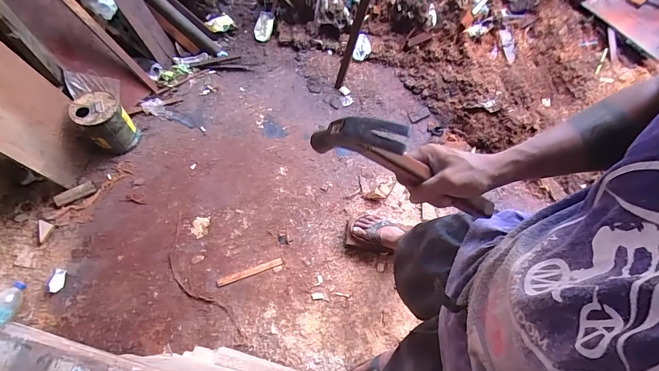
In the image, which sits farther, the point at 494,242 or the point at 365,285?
the point at 365,285

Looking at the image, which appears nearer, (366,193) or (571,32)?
(366,193)

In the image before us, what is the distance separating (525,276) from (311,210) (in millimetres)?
1119

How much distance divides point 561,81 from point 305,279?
143.4 centimetres

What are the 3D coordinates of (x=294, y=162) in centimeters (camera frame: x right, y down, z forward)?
(-15.8, -10.2, 148.0)

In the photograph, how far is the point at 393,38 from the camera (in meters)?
1.776

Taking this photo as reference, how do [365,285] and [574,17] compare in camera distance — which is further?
[574,17]

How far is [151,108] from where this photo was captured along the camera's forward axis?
61.80 inches

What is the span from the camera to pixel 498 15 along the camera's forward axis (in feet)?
5.404

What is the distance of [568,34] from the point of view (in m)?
1.579

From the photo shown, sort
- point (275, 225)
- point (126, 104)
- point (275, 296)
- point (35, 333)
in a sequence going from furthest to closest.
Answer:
point (126, 104)
point (275, 225)
point (275, 296)
point (35, 333)

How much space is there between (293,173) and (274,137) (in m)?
0.211

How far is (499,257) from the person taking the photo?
379mm

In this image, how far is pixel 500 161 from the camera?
0.405 m

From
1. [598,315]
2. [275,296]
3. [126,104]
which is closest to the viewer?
[598,315]

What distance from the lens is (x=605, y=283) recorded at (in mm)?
222

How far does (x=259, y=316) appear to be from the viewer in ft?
3.938

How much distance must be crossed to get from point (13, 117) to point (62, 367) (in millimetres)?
1152

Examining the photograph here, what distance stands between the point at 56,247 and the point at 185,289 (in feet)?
1.738

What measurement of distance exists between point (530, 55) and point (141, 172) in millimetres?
1849

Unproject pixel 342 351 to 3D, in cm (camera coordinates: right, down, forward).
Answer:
(4.7, 58.4, 117.1)

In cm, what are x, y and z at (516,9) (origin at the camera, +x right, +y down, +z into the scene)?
(92.9, -87.3, 164.7)

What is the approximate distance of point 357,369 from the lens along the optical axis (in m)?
1.146
